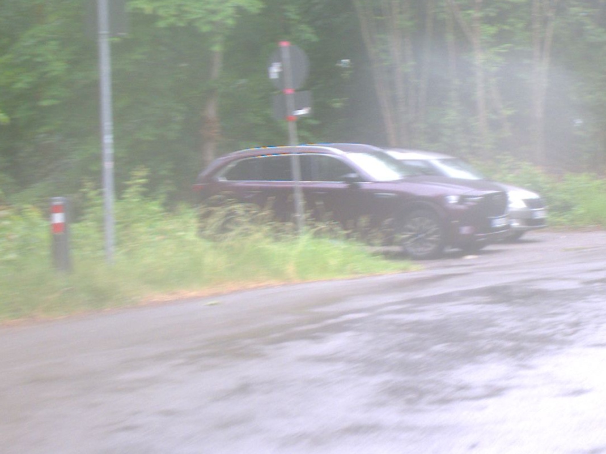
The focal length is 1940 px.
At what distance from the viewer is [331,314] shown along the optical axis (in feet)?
53.4

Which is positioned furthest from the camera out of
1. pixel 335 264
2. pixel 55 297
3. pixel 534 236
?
pixel 534 236

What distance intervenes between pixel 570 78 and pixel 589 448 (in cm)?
4444

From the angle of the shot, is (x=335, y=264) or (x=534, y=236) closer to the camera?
(x=335, y=264)

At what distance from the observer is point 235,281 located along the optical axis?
19928mm

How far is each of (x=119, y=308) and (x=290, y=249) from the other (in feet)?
13.9

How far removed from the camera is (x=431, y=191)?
28.3 metres

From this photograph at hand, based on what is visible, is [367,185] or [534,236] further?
[534,236]

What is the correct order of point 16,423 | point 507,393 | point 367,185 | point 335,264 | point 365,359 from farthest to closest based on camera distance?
1. point 367,185
2. point 335,264
3. point 365,359
4. point 507,393
5. point 16,423

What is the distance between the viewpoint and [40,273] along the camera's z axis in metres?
19.7

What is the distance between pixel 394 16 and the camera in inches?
2064

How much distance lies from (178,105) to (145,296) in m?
24.8

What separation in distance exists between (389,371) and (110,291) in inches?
225

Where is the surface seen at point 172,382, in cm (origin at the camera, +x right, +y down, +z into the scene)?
(-80, 95, 1198)

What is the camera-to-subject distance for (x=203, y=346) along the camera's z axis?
13909 millimetres

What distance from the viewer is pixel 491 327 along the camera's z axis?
1494 cm

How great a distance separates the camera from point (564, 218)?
3700cm

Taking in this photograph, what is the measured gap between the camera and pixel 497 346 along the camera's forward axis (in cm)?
1355

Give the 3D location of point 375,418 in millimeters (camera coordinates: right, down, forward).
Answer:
(388, 1011, 10366)

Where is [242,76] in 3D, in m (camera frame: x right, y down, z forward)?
(-1.49, -3.75, 48.44)

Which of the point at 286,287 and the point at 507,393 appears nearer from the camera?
the point at 507,393

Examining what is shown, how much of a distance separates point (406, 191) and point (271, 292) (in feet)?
31.3

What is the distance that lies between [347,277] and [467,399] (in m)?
10.5
